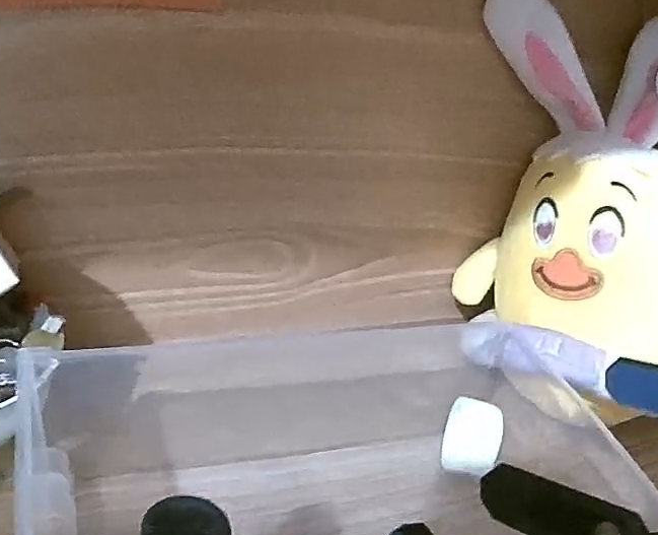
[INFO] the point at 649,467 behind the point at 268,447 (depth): 2 inches.
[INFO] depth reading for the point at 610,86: 17 inches.
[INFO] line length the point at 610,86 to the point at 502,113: 4 inches.
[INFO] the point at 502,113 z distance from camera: 16 inches.
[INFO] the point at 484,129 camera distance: 16 inches.
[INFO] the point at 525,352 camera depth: 14 inches.
